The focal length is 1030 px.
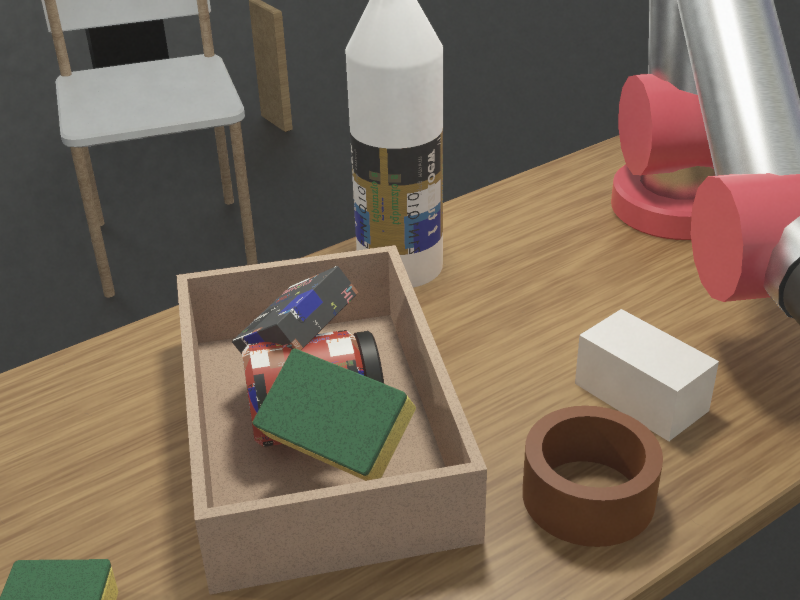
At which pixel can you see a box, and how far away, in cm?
(300, 311), 81.0 cm

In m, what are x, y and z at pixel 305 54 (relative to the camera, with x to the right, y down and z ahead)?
(-0.370, -0.961, 4.016)

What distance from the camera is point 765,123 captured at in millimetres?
850

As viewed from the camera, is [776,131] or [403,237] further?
[403,237]

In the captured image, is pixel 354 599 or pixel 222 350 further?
pixel 222 350

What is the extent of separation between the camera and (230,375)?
91.2 cm

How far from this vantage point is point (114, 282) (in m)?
2.73

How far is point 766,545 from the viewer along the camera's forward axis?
6.381ft

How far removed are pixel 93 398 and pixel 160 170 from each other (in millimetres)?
2454

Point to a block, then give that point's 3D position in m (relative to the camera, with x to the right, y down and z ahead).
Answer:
(645, 373), at (0.197, 0.059, 0.824)

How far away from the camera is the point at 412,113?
917 millimetres

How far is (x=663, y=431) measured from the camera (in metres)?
0.83

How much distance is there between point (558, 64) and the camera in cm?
387.6

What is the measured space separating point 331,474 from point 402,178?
11.56 inches

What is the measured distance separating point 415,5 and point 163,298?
189.6 centimetres

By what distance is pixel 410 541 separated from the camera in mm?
733

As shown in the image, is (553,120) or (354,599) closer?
(354,599)

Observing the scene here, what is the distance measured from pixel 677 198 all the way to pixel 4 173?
2.68m

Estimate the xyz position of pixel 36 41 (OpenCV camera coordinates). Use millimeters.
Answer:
(-1487, -1058, 4198)
